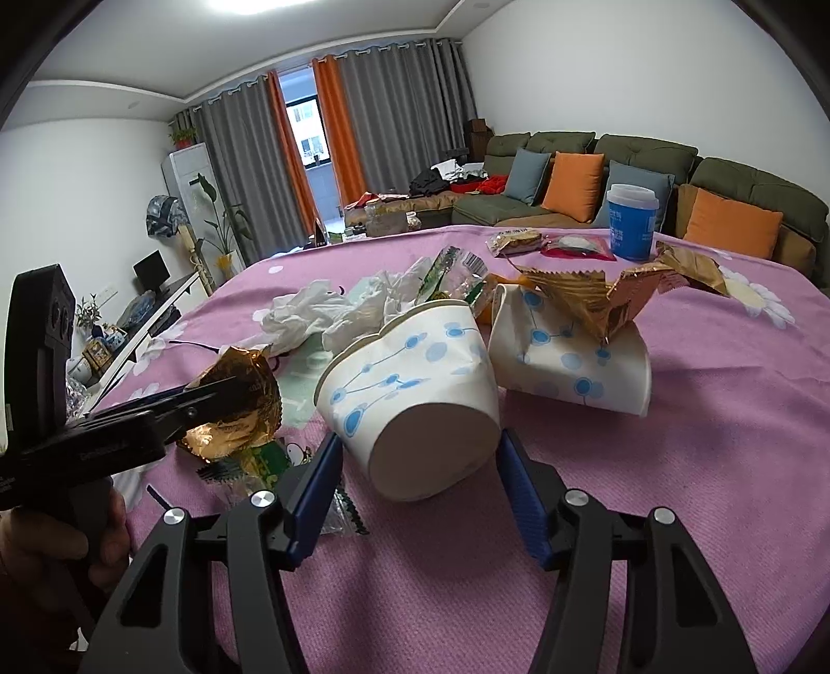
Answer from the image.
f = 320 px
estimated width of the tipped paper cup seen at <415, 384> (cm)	5.8
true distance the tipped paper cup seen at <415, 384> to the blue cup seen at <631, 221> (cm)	30.0
